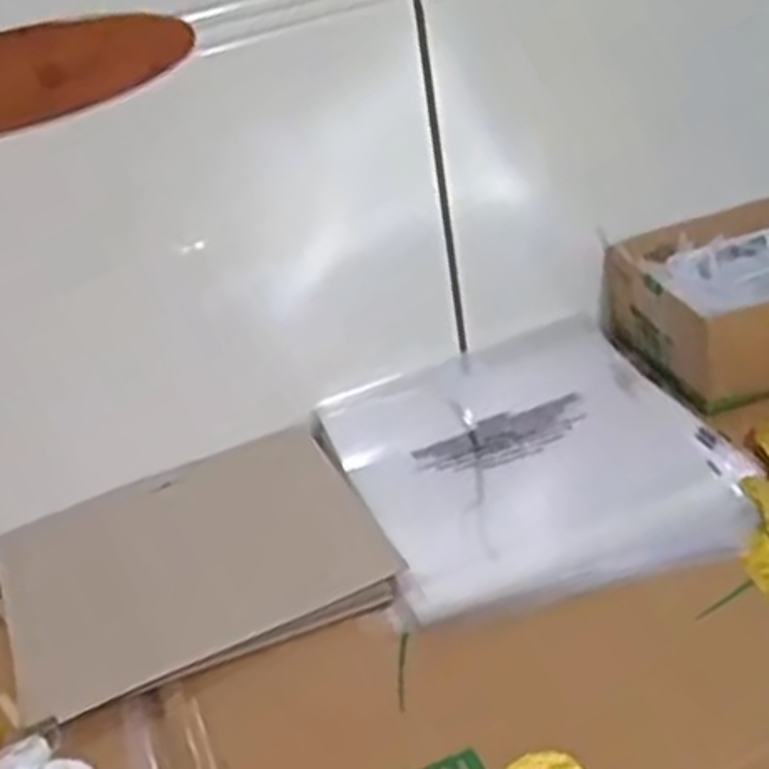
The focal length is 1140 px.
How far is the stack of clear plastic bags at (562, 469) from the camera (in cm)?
69.5
